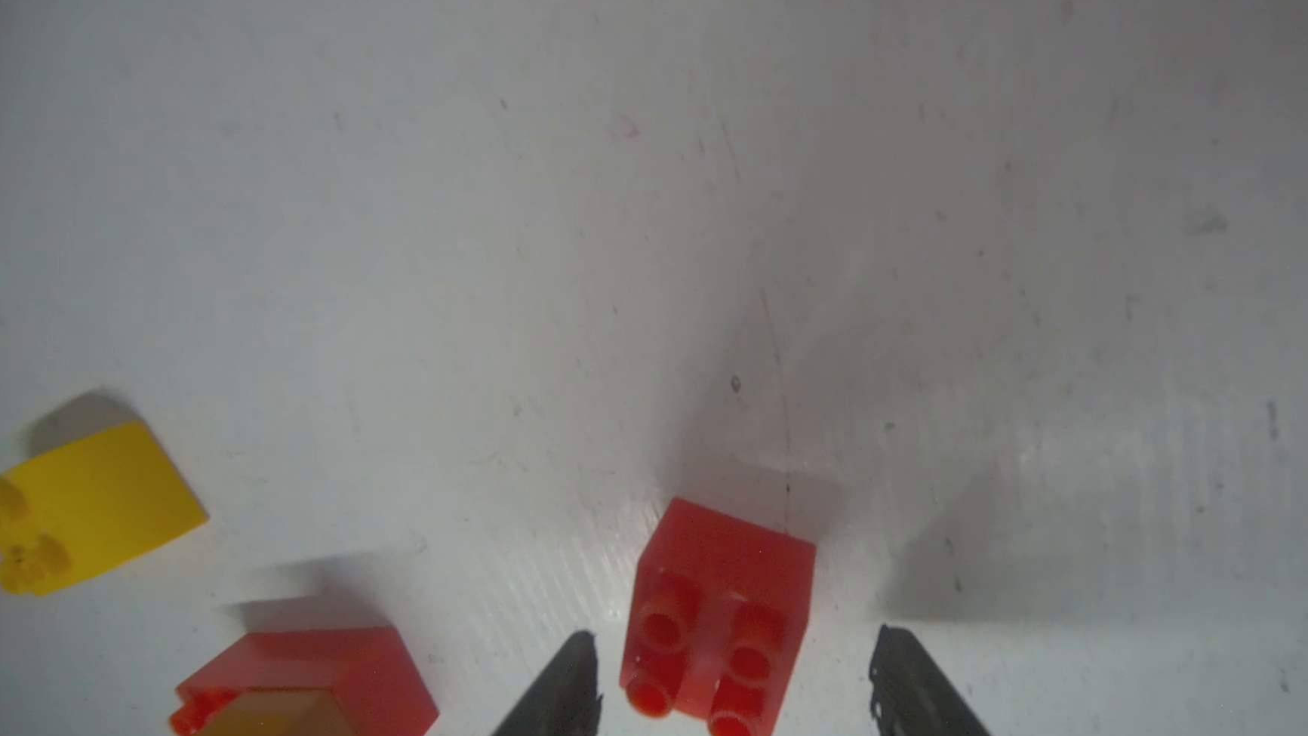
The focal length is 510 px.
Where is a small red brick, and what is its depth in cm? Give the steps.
Position in the image: (723, 617)
Endpoints: (632, 600), (798, 653)
Size in the image = sqrt((798 - 632)**2 + (653 - 600)**2) = 174 px
Real size ~ 3.0 cm
Depth = focal length * real size / size in the image = 510 * 3.0 / 174 = 8.8 cm
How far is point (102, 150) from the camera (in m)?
0.108
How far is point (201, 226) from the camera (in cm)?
10.8
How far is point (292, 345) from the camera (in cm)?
11.3
